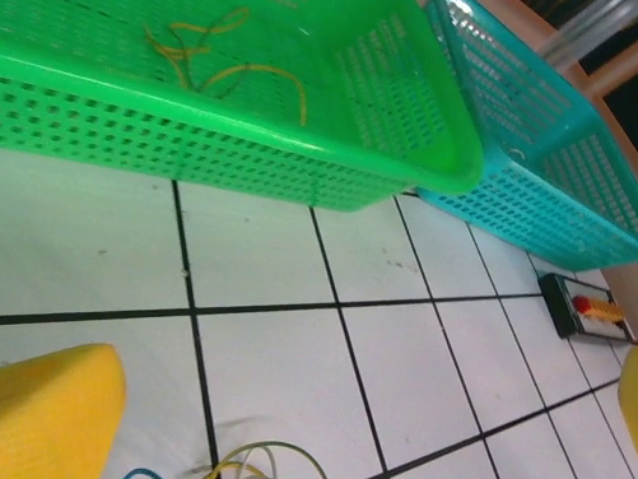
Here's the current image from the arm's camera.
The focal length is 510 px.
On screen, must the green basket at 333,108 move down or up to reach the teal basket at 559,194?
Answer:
Down
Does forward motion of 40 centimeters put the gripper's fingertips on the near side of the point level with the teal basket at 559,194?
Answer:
No
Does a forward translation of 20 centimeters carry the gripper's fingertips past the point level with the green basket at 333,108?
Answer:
No
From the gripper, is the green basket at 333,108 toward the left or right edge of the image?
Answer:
Left
